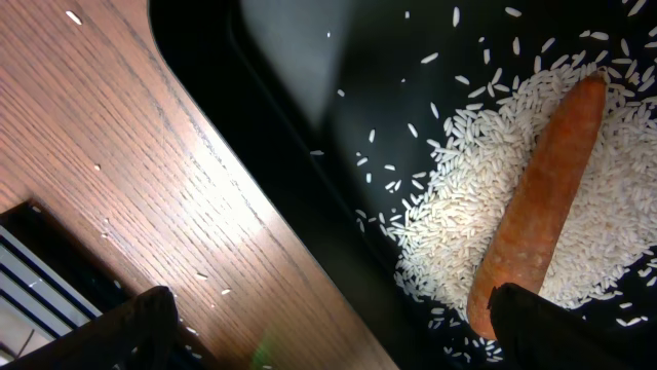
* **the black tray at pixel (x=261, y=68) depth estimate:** 14.6 cm
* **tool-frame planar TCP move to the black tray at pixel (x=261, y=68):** 3.0 cm to the left, then 5.4 cm up
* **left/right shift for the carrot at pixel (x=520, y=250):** 8.3 cm to the right
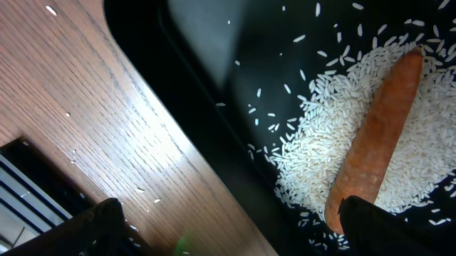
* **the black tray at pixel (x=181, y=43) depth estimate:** 14.7 cm
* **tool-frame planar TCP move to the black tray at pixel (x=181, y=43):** 3.0 cm to the left, then 5.6 cm up
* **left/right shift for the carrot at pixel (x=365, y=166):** 8.6 cm to the right
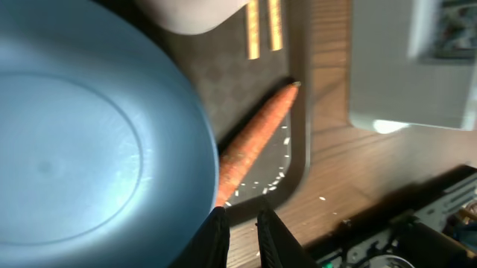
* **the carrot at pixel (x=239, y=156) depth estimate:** 18.7 cm
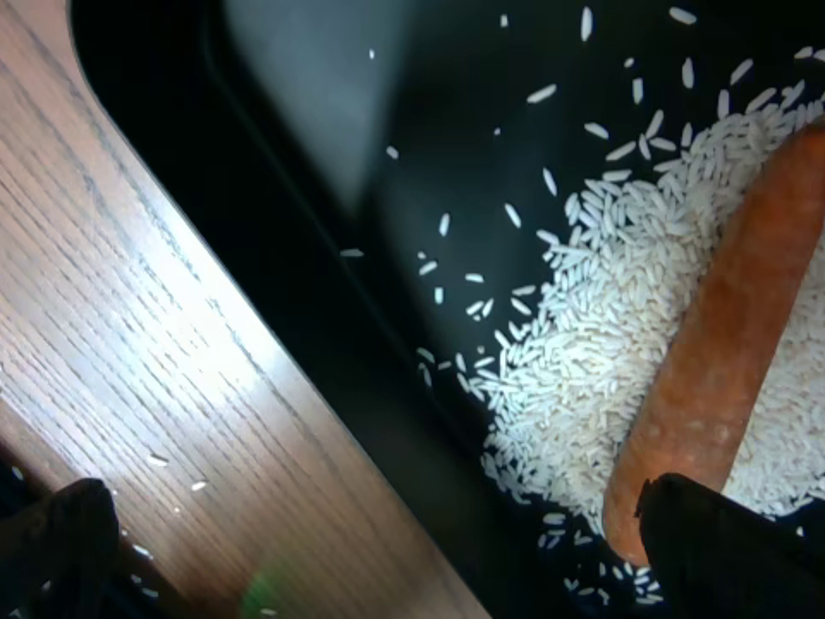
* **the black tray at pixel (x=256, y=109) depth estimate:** 14.5 cm
